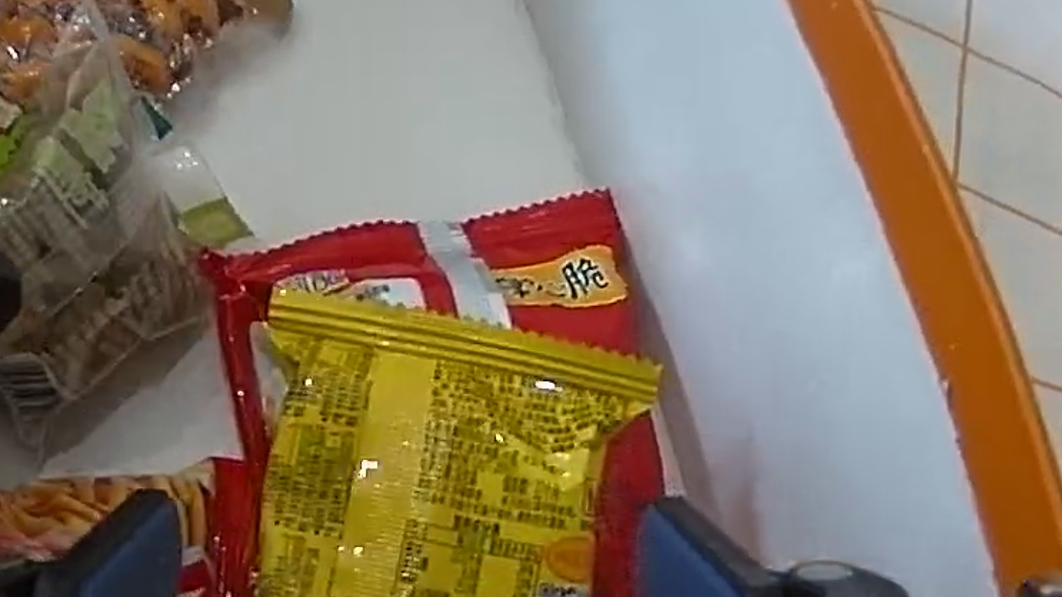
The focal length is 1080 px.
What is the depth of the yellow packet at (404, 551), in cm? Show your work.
Actual size ≈ 5.7 cm
Edges: (259, 522), (590, 590)
Size in pixels = √((590 - 259)² + (590 - 522)²) = 338 px
Depth = focal length × actual size / size in pixels = 1080 × 5.7 / 338 = 18.2 cm
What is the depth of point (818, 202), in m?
0.152
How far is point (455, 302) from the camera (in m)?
0.212
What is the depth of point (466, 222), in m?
0.235
